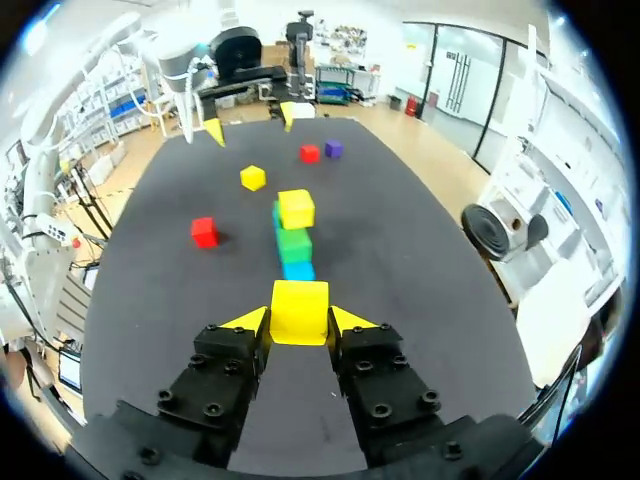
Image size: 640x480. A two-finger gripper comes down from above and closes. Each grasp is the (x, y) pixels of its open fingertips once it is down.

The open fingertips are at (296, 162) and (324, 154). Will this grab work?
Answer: Yes

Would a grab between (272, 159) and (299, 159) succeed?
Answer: No

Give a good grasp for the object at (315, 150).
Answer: [[295, 156], [322, 157]]

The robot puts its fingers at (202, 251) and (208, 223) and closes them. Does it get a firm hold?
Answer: Yes

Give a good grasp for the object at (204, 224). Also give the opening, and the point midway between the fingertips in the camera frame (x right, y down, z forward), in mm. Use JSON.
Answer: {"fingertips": [[191, 239], [223, 232]], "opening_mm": 52, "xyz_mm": [-145, 6, 287]}

